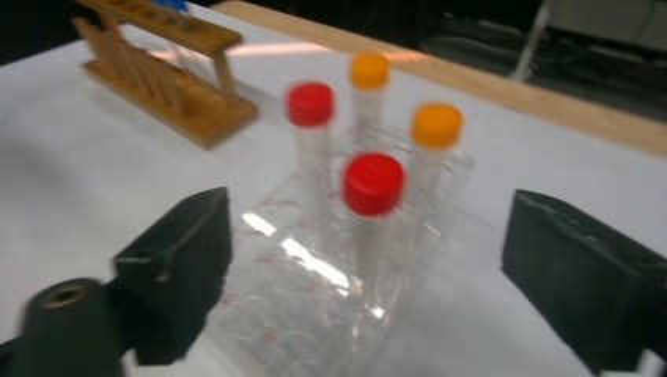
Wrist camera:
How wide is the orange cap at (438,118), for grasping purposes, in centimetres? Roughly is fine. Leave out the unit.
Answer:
2
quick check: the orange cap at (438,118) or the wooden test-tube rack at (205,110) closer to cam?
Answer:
orange cap
